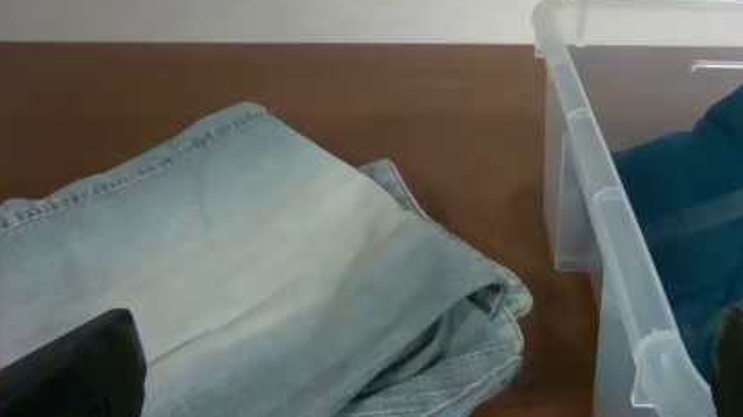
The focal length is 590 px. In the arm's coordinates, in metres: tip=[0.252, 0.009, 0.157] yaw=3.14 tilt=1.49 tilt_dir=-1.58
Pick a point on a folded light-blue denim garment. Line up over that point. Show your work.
Folded light-blue denim garment: at (214, 254)
Where the gripper would land: below the image
Offset right in the image ≈ -0.113 m
Offset up in the image ≈ 0.168 m
Image right, in the arm's axes = (cos(yaw), sin(yaw)) = (cos(3.14), sin(3.14)) = (-1.000, 0.002)
Image up, in the arm's axes = (-sin(yaw), cos(yaw)) = (-0.002, -1.000)
Move = offset right · image right + offset up · image up = -0.113 · (-1.000, 0.002) + 0.168 · (-0.002, -1.000) = (0.113, -0.168) m
Goal = tip + move = (0.252, 0.009) + (0.113, -0.168) = (0.365, -0.159) m
Length of the move = √(0.113² + (-0.168)²) = 0.202 m
Lined up before the move (within 0.02 m)? 0.202 ≥ 0.02, so no
